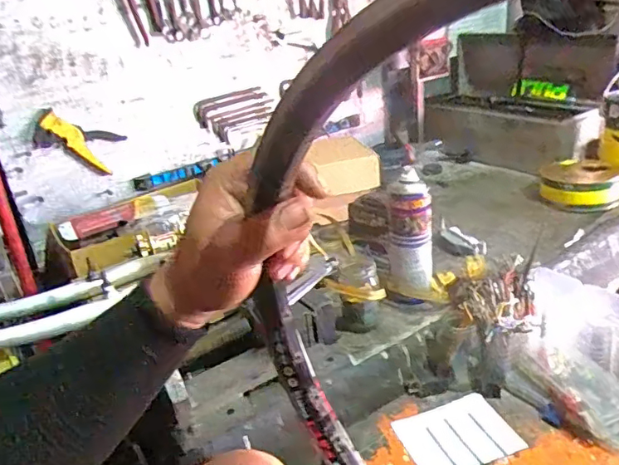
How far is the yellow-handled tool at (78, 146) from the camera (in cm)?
109.0
